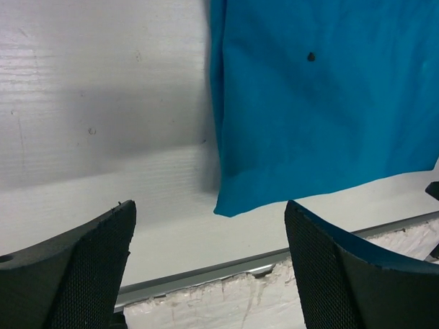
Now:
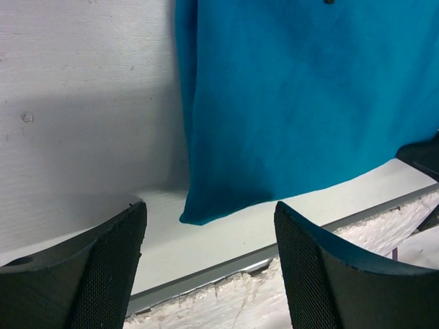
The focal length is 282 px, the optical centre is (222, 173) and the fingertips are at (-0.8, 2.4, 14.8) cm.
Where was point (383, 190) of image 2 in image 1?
[383, 211]
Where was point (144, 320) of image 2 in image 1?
[160, 303]
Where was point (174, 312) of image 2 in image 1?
[186, 300]
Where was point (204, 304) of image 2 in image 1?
[212, 298]
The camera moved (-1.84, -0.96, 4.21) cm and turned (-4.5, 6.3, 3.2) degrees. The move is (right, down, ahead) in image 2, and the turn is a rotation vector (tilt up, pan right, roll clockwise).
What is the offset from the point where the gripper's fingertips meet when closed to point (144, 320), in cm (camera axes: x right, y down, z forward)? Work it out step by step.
Same point in image 1: (160, 303)
Lens distortion: small
With the camera's turn undone = (160, 303) rotated by (4.5, -6.3, -3.2) degrees = (136, 284)
Shift in y = 284 - 320 = -36 px
Pixels from centre = 284 - 173 = 111 px
Depth = (focal length · move down - pixels from centre · move ahead) / shift = (282 · (-0.96) - 111 · 4.21) / (-36) = (-270.72 - 467.31) / (-36) = -738.03 / (-36) = 20.5 cm
Right of the camera = (x - centre x) · depth / focal length = (144 - 222) · 20.5 / 282 = -5.7 cm
Down from the camera = (y - centre y) · depth / focal length = (320 - 173) · 20.5 / 282 = 10.7 cm
From the fingertips = (right, down, depth) - fingertips = (-5.7, 10.7, 20.5) - (-0.8, 2.4, 14.8) = (-4.9, 8.3, 5.7) cm
Would closing now pinch that exact spot? no
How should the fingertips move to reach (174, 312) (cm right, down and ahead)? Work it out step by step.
Same point in image 1: (186, 300)
Lens distortion: small
With the camera's turn undone = (186, 300) rotated by (4.5, -6.3, -3.2) degrees = (162, 279)
Shift in y = 279 - 312 = -33 px
Pixels from centre = 279 - 173 = 106 px
Depth = (focal length · move down - pixels from centre · move ahead) / shift = (282 · (-0.96) - 106 · 4.21) / (-33) = (-270.72 - 446.26) / (-33) = -716.98 / (-33) = 21.7 cm
Right of the camera = (x - centre x) · depth / focal length = (174 - 222) · 21.7 / 282 = -3.7 cm
Down from the camera = (y - centre y) · depth / focal length = (312 - 173) · 21.7 / 282 = 10.7 cm
From the fingertips = (right, down, depth) - fingertips = (-3.7, 10.7, 21.7) - (-0.8, 2.4, 14.8) = (-2.9, 8.3, 6.9) cm
Would closing now pinch that exact spot? no
